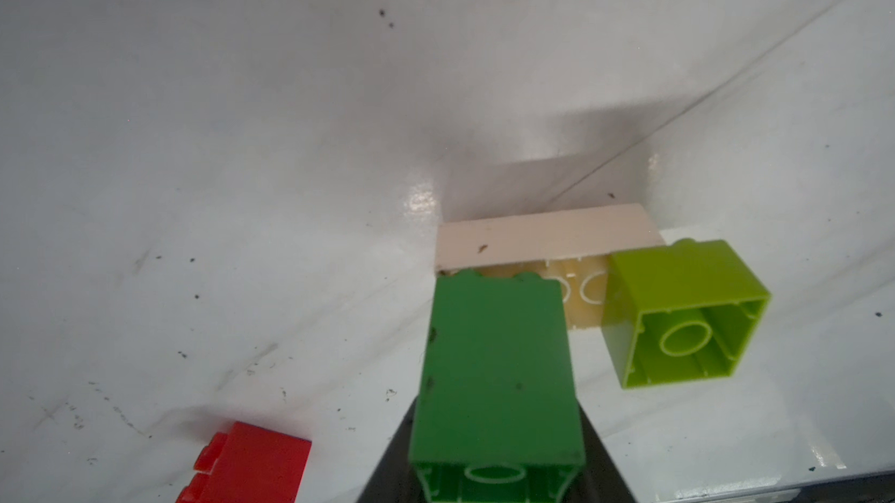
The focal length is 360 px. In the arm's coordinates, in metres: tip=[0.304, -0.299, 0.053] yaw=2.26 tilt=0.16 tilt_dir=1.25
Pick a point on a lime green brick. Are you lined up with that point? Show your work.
Lime green brick: at (686, 299)
Going straight down, the gripper lands at: (487, 284)
Offset right in the picture ≈ 0.043 m
Offset up in the picture ≈ 0.035 m (as if seen from straight overhead; perspective puts the point's pixel below the landing spot)
Picture right, in the arm's axes = (cos(yaw), sin(yaw)) = (cos(2.26), sin(2.26)) = (-0.636, 0.772)
Picture up, in the arm's axes = (-sin(yaw), cos(yaw)) = (-0.772, -0.636)
Move = offset right × picture right + offset up × picture up = 0.043 × (-0.636, 0.772) + 0.035 × (-0.772, -0.636) = (-0.054, 0.011) m
Goal = tip + move = (0.304, -0.299) + (-0.054, 0.011) = (0.250, -0.288) m
Distance to move = √((-0.054)² + 0.011²) = 0.055 m
Lined up (within 0.02 m)? 0.055 ≥ 0.02, so no
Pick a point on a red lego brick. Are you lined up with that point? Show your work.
Red lego brick: at (238, 496)
Going straight down, the gripper lands at: (487, 284)
Offset right in the picture ≈ -0.111 m
Offset up in the picture ≈ -0.090 m
Picture right, in the arm's axes = (cos(yaw), sin(yaw)) = (cos(2.26), sin(2.26)) = (-0.636, 0.772)
Picture up, in the arm's axes = (-sin(yaw), cos(yaw)) = (-0.772, -0.636)
Move = offset right × picture right + offset up × picture up = -0.111 × (-0.636, 0.772) + (-0.090) × (-0.772, -0.636) = (0.140, -0.028) m
Goal = tip + move = (0.304, -0.299) + (0.140, -0.028) = (0.444, -0.327) m
Distance to move = √(0.140² + (-0.028)²) = 0.143 m
Lined up (within 0.02 m)? 0.143 ≥ 0.02, so no
